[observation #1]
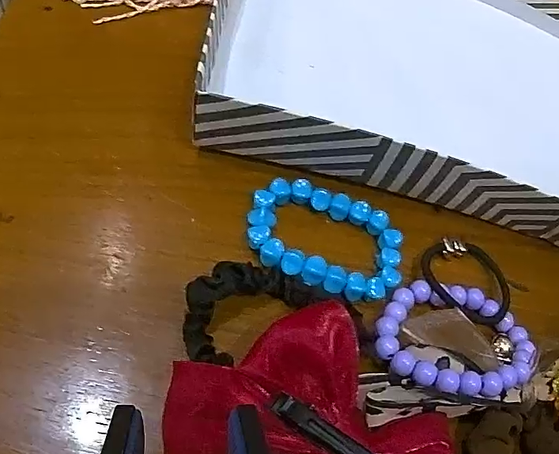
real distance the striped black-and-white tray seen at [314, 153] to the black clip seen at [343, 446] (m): 0.120
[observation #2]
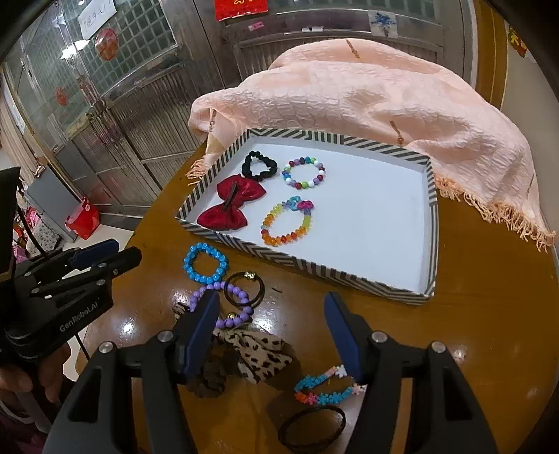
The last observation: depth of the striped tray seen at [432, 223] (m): 0.203
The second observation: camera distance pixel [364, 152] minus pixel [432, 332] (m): 0.142
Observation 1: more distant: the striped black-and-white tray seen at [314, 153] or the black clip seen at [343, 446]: striped black-and-white tray
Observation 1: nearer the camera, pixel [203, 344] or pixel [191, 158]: pixel [203, 344]
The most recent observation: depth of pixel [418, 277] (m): 0.197
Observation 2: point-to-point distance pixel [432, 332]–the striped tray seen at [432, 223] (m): 0.126
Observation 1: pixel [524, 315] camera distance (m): 0.209
